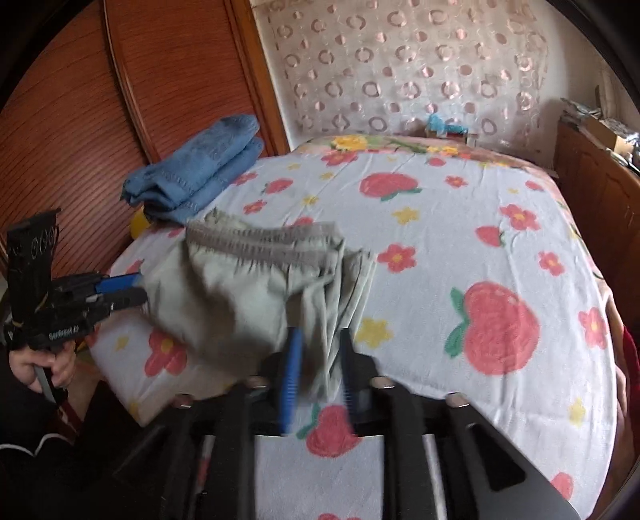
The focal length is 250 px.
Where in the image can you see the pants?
(248, 296)

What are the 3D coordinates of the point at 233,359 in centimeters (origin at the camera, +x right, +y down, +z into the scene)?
(-6.8, 6.7, 19.1)

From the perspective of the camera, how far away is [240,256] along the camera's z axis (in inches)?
9.14

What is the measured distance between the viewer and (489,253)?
0.210 m

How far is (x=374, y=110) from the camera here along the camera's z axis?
1745 mm

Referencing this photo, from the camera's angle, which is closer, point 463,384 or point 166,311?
point 463,384

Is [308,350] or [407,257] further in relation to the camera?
[407,257]

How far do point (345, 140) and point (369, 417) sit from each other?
154.5cm

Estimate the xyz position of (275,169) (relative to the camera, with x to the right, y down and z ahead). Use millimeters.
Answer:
(-79, -211, 458)

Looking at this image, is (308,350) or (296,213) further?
(296,213)

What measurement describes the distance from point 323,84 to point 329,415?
236.1cm

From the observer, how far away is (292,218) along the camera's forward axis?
317mm

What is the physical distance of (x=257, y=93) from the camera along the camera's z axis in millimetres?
1107

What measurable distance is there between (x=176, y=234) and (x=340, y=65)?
2074mm

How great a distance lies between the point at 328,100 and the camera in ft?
6.006

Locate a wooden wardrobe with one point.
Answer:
(60,120)

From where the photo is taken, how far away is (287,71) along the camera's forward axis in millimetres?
1715

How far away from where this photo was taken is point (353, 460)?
4.97 inches

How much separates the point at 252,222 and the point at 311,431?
271 millimetres

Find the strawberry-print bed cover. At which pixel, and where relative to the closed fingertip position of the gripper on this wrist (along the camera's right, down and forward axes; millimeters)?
(480, 240), offset (172, -75, 94)
